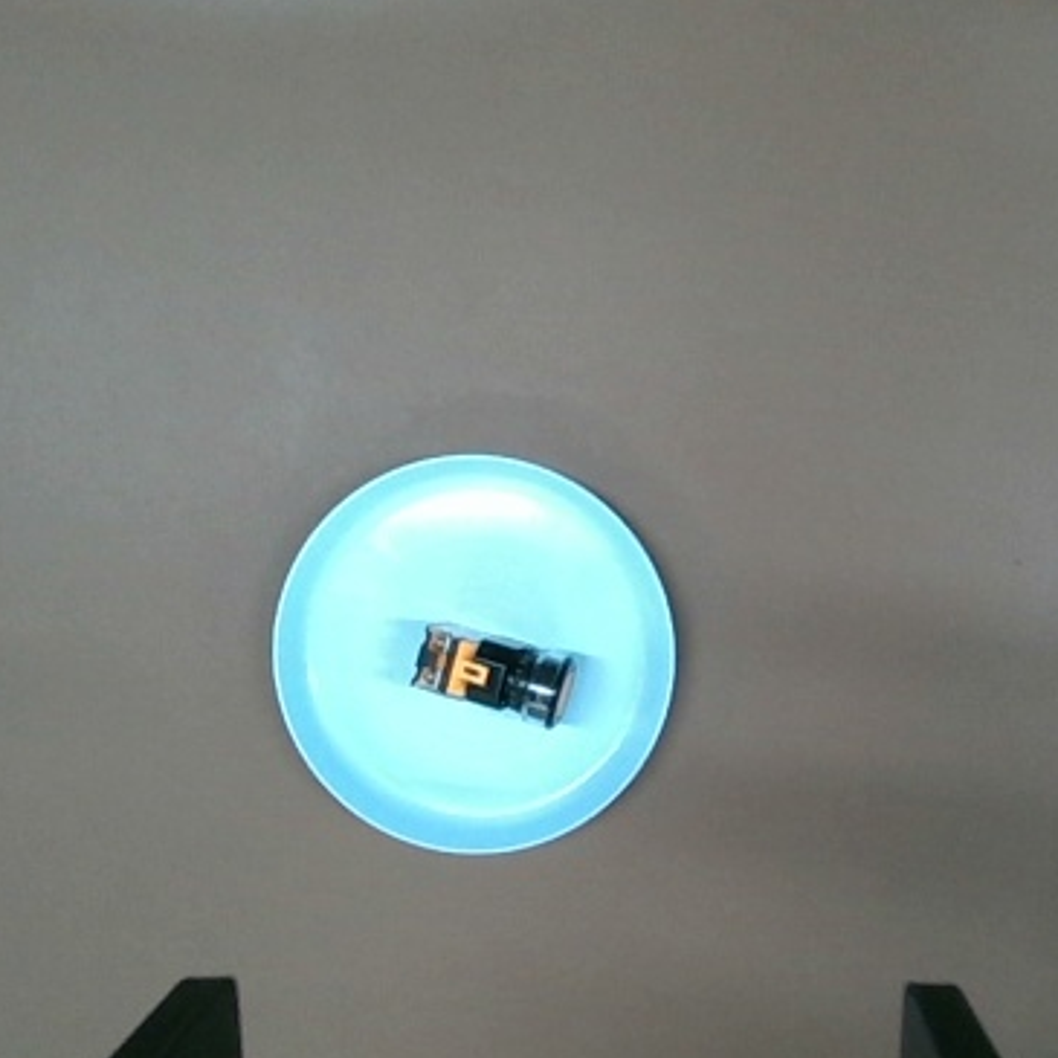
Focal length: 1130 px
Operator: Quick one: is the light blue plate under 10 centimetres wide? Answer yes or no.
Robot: no
